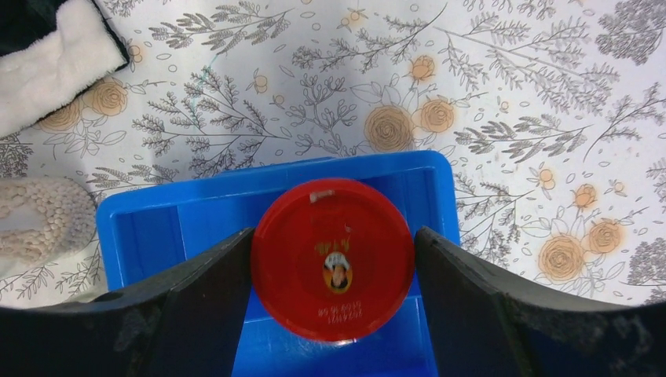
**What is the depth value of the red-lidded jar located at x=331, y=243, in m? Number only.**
0.130

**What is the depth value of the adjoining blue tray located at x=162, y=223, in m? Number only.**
0.239

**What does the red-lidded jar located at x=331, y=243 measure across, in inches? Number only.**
2.5

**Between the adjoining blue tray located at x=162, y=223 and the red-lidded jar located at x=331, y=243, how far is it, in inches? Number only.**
6.4

